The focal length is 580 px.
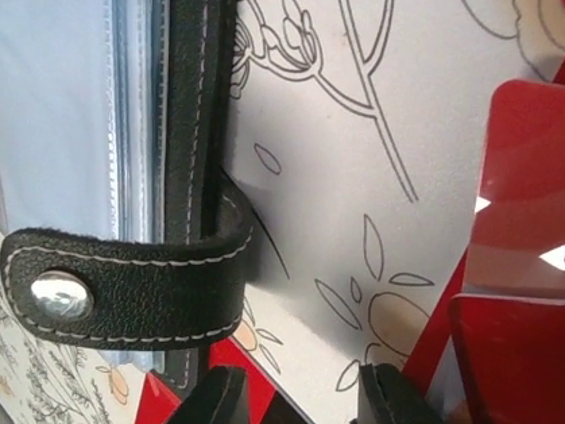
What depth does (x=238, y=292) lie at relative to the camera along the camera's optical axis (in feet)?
0.33

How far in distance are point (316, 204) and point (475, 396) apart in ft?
0.12

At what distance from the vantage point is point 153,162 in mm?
110

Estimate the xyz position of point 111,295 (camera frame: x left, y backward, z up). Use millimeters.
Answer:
(26, -90, -13)

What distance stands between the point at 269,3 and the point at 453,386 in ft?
0.20

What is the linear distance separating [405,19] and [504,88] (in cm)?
1.6

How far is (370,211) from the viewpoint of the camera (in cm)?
8.7

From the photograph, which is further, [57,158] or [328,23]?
[57,158]

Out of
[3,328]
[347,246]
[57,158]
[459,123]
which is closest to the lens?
[459,123]

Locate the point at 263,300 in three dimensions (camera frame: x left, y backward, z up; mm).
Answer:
(4, -114, -17)

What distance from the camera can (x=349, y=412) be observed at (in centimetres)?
10.6

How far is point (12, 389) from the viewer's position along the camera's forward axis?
26.9 centimetres

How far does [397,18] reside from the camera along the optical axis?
73 mm

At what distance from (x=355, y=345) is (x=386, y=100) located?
0.142 ft

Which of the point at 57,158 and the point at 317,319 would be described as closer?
the point at 317,319

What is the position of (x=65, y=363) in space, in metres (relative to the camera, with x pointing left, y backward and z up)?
(0.076, -0.206, -0.053)

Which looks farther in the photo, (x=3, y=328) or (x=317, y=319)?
(x=3, y=328)

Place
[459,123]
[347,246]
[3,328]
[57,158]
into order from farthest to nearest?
1. [3,328]
2. [57,158]
3. [347,246]
4. [459,123]

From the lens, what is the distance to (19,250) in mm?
88

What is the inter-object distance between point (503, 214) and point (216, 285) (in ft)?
0.15

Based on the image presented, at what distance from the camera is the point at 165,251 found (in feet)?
0.29

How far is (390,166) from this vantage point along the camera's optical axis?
8.2cm
